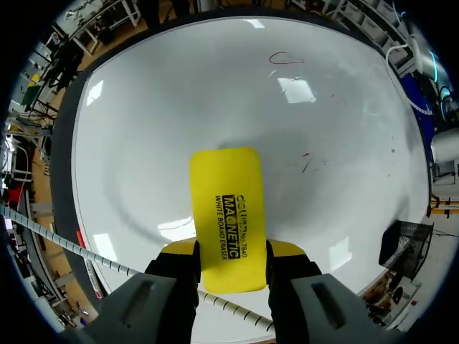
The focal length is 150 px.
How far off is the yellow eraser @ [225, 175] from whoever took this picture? About 97 millimetres
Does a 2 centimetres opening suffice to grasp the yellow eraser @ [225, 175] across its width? No
